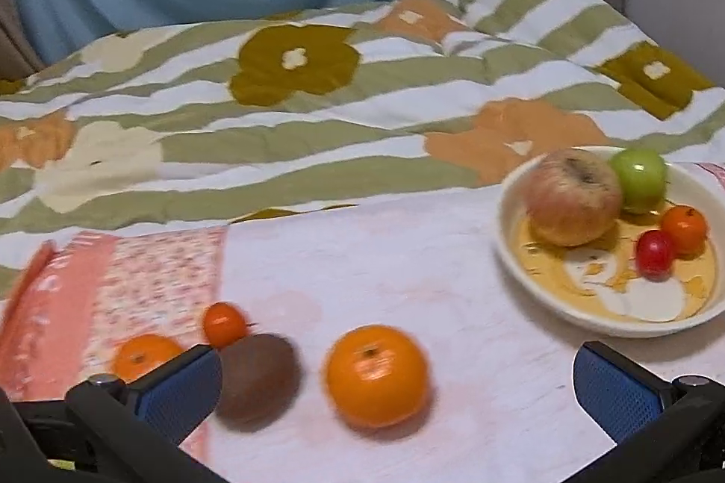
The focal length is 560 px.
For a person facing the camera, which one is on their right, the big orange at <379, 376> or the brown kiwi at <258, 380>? the brown kiwi
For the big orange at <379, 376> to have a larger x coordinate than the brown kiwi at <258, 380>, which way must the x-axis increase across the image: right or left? right
